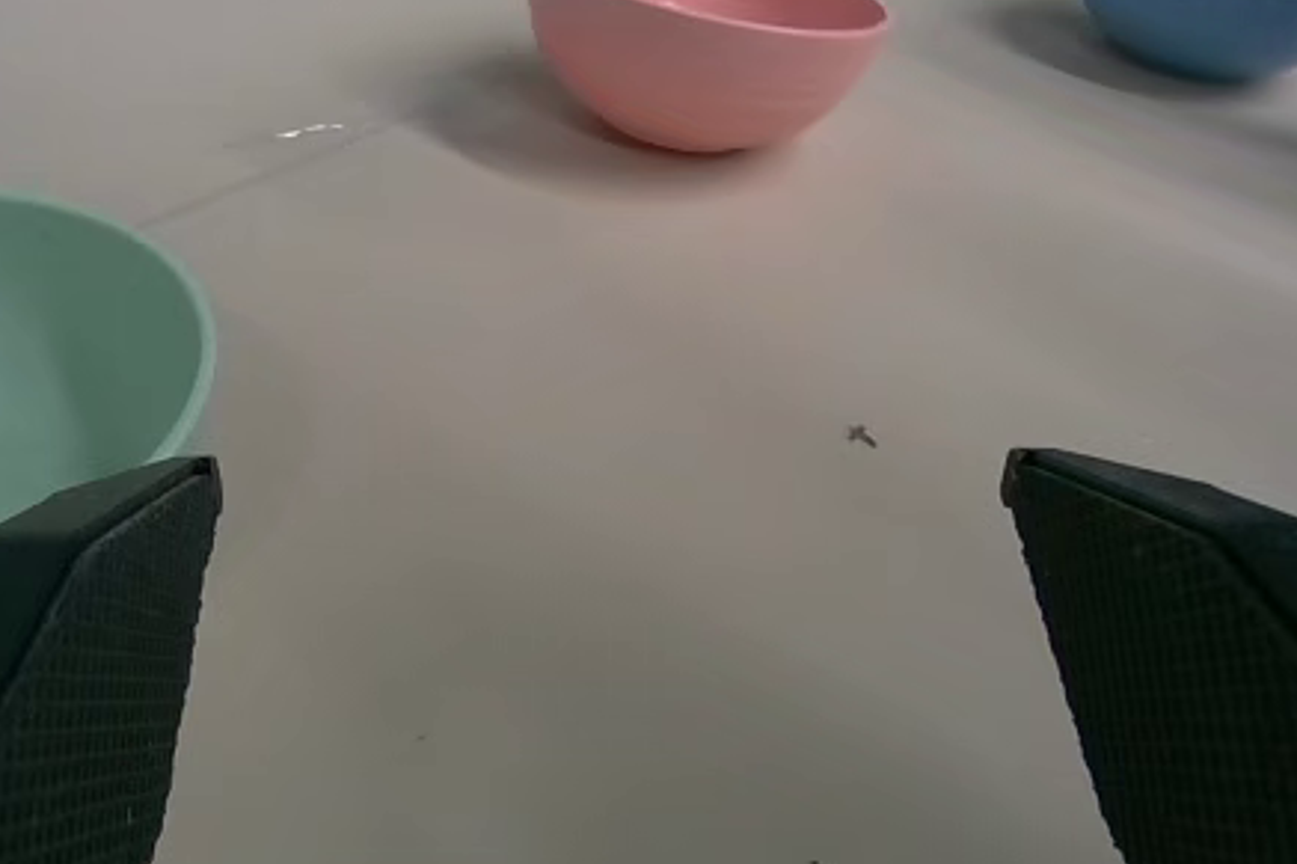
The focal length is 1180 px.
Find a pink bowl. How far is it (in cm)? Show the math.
Position in the image: (707, 46)
Edge pixels: (529, 2), (854, 84)
Span in the image = √((854 - 529)² + (84 - 2)²) = 335 px
Real span ≈ 11.1 cm
Distance from the camera = focal length · real span / span in the image = 1180 · 11.1 / 335 = 39.1 cm
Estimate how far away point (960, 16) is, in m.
0.571
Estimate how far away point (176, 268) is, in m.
0.244
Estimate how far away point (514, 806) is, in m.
0.207
